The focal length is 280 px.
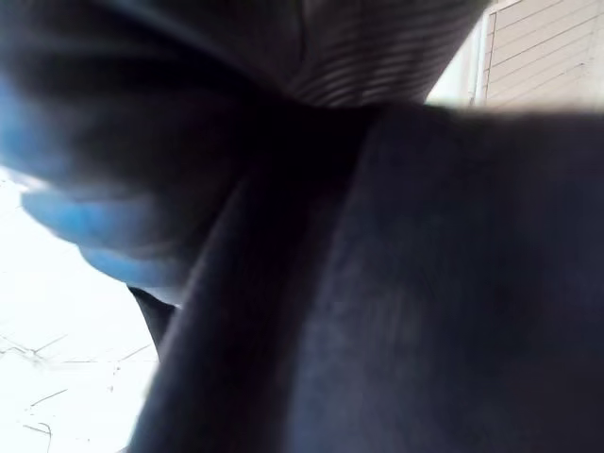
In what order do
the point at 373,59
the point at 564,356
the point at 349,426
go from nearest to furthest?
the point at 564,356 → the point at 349,426 → the point at 373,59

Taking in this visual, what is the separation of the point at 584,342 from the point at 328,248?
0.139ft

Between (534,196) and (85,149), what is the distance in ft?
0.25

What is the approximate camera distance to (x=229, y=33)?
42 millimetres

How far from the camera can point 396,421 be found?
2.38 inches

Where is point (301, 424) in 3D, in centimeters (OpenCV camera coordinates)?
(0.1, 4.2, 6.4)

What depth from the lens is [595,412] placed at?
4.5cm

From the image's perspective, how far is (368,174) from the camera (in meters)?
0.06

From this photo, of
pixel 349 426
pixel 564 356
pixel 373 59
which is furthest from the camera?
pixel 373 59

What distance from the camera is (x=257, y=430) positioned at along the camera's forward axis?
0.212 feet

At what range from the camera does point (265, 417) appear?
0.06 metres

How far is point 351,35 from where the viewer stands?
0.08m

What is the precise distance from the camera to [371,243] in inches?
2.30

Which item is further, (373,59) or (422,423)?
(373,59)

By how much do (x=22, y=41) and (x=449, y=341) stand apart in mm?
79

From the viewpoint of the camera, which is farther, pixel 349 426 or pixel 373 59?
pixel 373 59

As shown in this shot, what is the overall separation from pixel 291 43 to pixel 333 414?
0.258 ft

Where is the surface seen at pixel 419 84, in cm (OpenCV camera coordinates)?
(3.9, -4.9, 9.0)

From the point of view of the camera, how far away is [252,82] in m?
0.05

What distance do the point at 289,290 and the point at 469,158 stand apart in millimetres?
44

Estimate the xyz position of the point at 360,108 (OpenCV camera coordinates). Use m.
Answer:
(0.015, -0.030, 0.066)

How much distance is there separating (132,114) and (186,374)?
4.6 centimetres

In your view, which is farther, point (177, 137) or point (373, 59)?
point (373, 59)
